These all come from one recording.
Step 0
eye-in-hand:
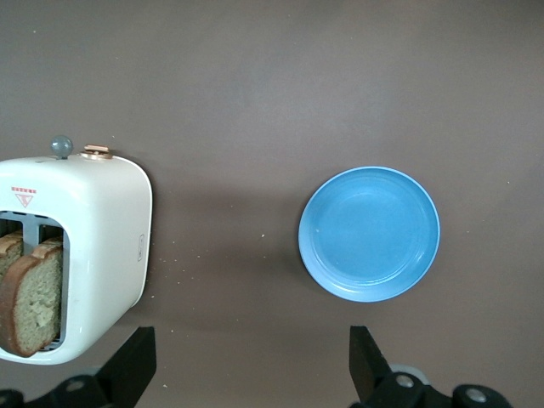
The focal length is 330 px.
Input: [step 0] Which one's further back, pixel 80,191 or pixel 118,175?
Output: pixel 118,175
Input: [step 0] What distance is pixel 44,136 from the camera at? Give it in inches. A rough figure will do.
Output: approximately 19 inches
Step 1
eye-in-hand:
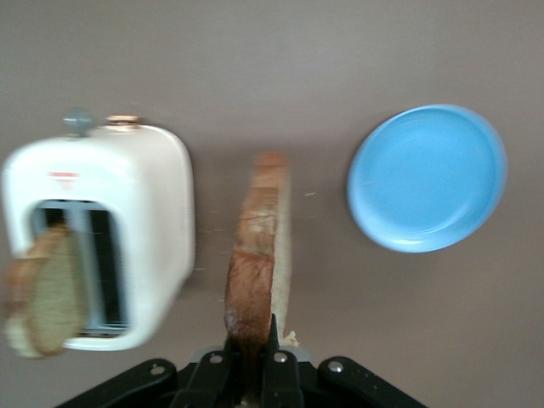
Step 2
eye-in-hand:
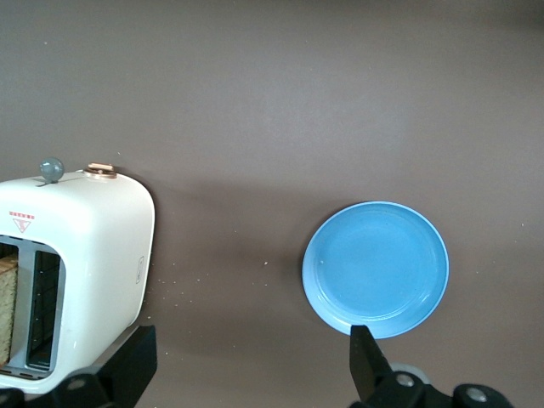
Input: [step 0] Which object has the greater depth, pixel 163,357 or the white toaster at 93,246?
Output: pixel 163,357
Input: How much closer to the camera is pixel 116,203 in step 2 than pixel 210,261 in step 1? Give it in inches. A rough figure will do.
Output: 5 inches
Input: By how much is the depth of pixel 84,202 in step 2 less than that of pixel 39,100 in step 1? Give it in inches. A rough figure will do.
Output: 4 inches
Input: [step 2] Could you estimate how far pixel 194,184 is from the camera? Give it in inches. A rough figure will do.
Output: approximately 18 inches
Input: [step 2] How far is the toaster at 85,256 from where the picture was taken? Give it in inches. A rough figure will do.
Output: approximately 12 inches
